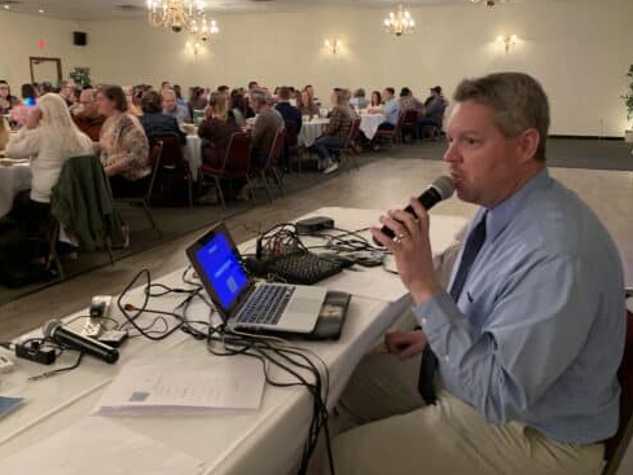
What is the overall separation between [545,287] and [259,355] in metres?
0.61

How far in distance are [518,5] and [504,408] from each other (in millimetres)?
13970

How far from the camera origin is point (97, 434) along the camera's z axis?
1.01 meters

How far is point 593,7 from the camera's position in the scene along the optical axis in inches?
502

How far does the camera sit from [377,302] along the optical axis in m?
1.63

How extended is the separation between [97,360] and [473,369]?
787 millimetres

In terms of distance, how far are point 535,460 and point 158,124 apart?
208 inches

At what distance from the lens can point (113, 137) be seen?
478cm

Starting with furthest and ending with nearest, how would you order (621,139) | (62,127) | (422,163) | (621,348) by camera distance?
(621,139) → (422,163) → (62,127) → (621,348)

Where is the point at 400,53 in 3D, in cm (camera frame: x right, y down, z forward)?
(209, -457, 1455)

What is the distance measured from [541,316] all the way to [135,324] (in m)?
0.95

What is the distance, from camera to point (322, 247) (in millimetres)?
2123

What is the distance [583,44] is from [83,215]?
41.1ft

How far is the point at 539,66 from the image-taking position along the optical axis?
13.5 m

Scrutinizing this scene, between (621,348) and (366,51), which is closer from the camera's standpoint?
(621,348)

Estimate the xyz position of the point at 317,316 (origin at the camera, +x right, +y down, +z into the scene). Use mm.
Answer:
(3, 195, 1461)

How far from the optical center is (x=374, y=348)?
5.80ft

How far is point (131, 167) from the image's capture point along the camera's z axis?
4732 mm

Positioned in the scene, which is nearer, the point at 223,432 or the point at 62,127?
the point at 223,432

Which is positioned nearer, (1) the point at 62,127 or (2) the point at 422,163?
(1) the point at 62,127

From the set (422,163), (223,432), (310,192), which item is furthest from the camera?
(422,163)

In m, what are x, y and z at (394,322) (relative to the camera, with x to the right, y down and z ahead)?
(0.23, 0.25, 1.72)

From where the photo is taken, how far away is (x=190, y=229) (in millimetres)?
5295
